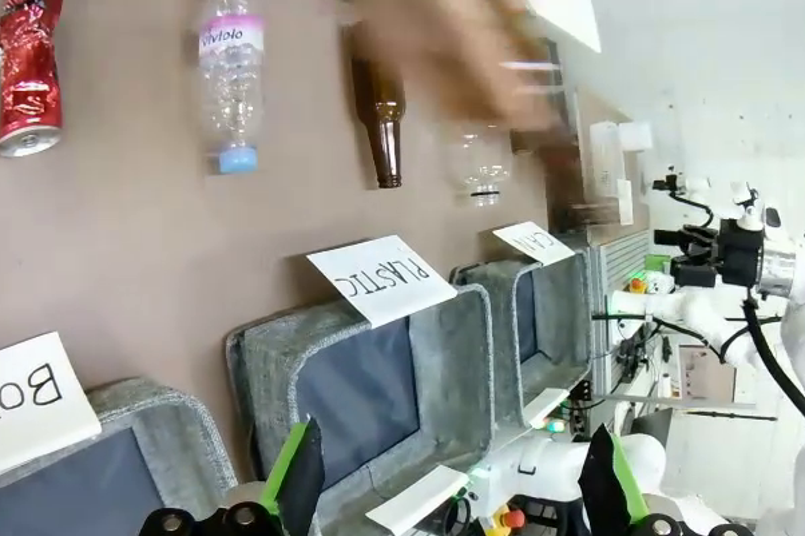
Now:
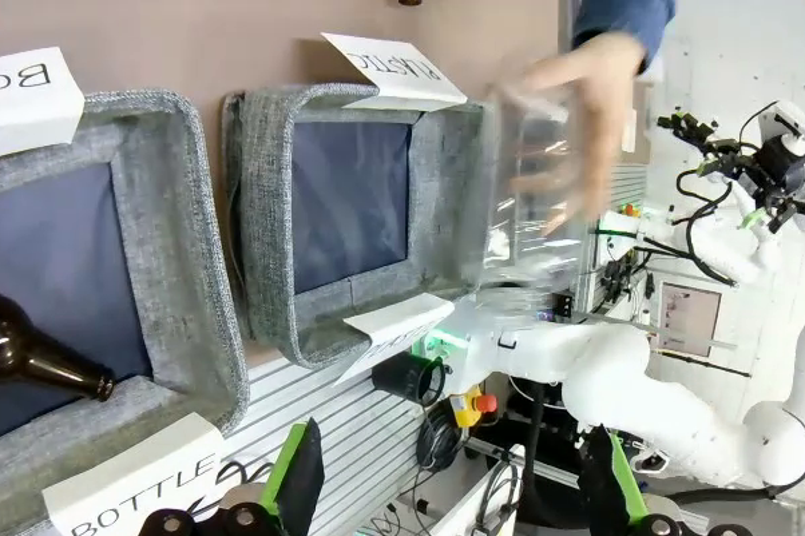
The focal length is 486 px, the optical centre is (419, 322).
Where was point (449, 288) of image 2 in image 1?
[463, 453]
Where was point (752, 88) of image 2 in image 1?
[739, 129]
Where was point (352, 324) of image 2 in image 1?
[374, 518]
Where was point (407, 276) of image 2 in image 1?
[421, 445]
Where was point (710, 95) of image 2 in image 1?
[701, 144]
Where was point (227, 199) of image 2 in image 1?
[245, 433]
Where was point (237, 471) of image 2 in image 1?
out of view
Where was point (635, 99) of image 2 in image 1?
[628, 169]
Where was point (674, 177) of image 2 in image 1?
hidden
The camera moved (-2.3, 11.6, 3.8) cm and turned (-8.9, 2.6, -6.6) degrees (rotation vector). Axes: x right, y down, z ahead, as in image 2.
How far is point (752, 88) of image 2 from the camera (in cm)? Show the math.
In image 1: (739, 129)
Lens distortion: too large to triangulate
Estimated depth ≈ 232.0 cm
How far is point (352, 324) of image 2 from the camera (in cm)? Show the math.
In image 1: (374, 518)
Lens distortion: too large to triangulate
Estimated depth ≈ 45.4 cm
